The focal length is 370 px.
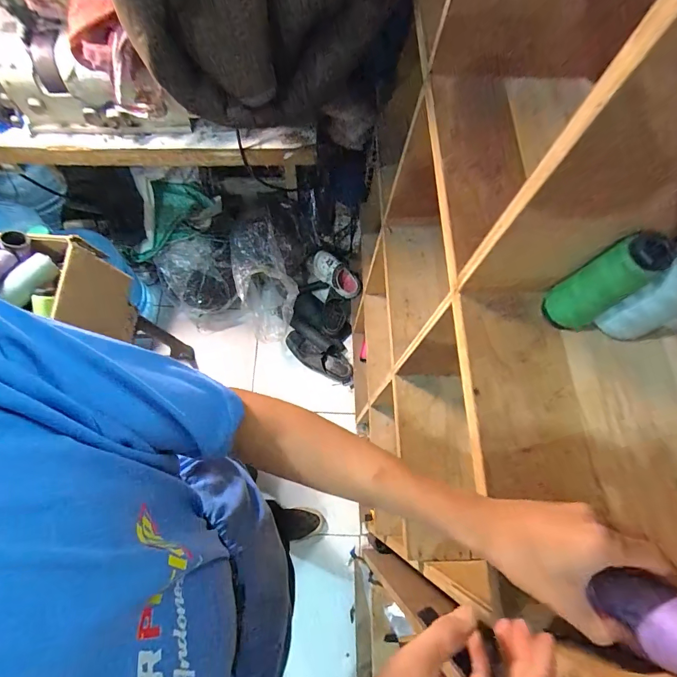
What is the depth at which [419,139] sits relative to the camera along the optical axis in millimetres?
658

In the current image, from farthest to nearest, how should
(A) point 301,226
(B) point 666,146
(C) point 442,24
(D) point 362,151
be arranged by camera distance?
(A) point 301,226 → (D) point 362,151 → (C) point 442,24 → (B) point 666,146

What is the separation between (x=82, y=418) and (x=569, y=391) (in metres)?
0.42

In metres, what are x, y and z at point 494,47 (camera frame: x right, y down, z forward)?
(0.207, -0.391, 0.533)

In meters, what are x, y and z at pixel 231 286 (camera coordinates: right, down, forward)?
(-0.399, -0.189, 1.346)

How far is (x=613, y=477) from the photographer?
0.36m

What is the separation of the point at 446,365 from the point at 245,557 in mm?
482

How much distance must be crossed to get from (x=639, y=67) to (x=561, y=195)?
0.09 metres

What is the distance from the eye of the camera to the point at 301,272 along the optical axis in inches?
56.74

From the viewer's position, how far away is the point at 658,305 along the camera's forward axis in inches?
14.29

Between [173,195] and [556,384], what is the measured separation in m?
1.28

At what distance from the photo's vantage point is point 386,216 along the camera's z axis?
83.5 centimetres

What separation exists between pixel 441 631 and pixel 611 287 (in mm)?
314

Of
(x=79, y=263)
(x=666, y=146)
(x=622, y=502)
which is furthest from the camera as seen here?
(x=79, y=263)

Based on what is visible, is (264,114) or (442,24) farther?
(264,114)

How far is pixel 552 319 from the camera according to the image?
1.347 ft

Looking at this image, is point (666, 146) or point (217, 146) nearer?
point (666, 146)

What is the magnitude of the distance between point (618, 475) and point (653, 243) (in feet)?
0.70

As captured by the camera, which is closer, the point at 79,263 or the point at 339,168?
the point at 79,263

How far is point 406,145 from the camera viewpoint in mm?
678

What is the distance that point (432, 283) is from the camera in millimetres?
804

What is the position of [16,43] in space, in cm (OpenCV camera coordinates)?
(-62.0, -56.3, 70.0)

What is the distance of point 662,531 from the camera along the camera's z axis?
344 millimetres
